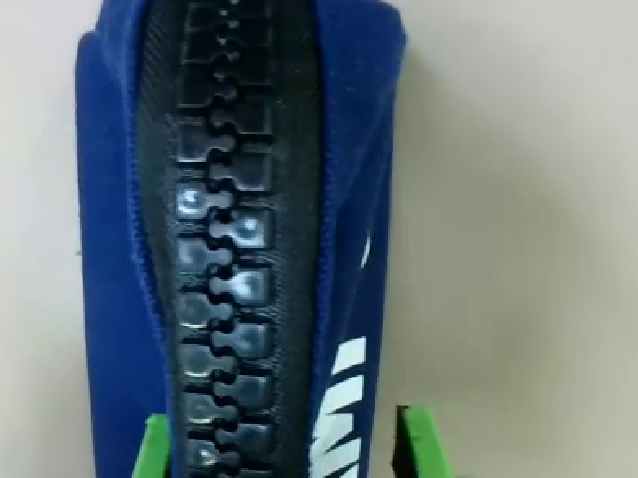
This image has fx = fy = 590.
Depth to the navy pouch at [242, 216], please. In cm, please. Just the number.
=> 8.4
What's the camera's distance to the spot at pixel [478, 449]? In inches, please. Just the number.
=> 7.5
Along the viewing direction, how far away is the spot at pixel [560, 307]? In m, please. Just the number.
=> 0.180
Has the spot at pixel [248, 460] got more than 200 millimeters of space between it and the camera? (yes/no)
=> no
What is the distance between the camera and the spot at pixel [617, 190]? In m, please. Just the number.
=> 0.173
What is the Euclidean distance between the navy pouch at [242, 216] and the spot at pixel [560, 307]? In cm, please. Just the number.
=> 13.3
